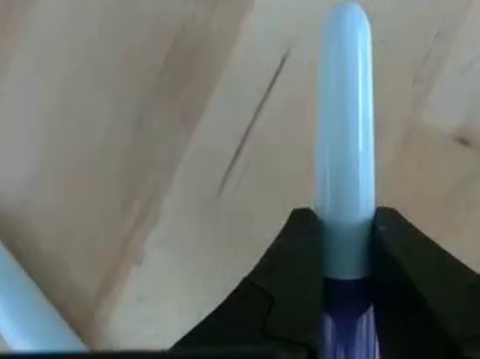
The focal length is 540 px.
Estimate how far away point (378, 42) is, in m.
0.126
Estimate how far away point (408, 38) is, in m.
0.126
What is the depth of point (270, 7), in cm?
12.3
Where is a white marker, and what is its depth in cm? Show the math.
Location: (345, 161)
Edges: (316, 142), (372, 140)
Size in the image = √((372 - 316)² + (142 - 140)²) = 56 px
Real size ≈ 1.0 cm
Distance = focal length · real size / size in the image = 540 · 1.0 / 56 = 9.6 cm
